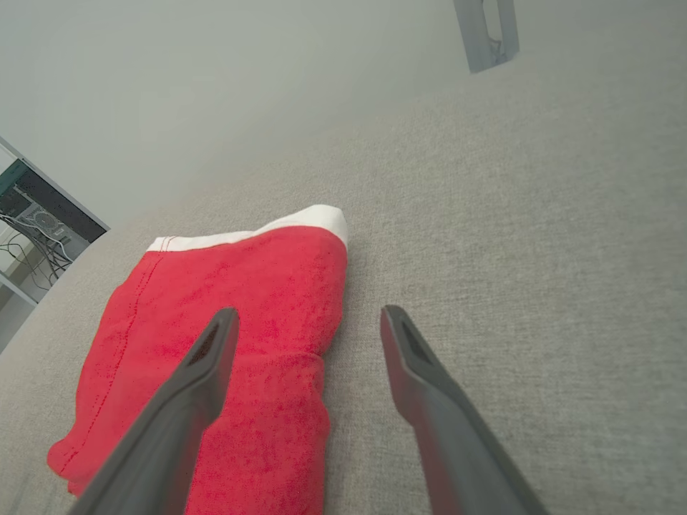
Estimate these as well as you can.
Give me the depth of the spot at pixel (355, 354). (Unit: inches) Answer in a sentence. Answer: The camera sees the spot at pixel (355, 354) at a depth of 6.5 in.
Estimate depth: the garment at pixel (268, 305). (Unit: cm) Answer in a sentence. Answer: Seen from the camera, the garment at pixel (268, 305) lies at a depth of 15.8 cm.
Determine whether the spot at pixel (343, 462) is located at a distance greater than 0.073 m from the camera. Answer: yes
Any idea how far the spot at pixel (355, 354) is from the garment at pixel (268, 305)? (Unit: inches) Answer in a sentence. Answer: Taking depth into account, the spot at pixel (355, 354) and the garment at pixel (268, 305) are 1.8 in apart.
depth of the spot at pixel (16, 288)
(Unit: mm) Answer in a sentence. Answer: Measured from the camera, the spot at pixel (16, 288) is 1225 mm away.
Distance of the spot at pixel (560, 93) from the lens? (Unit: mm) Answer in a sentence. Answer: Measured from the camera, the spot at pixel (560, 93) is 233 mm away.
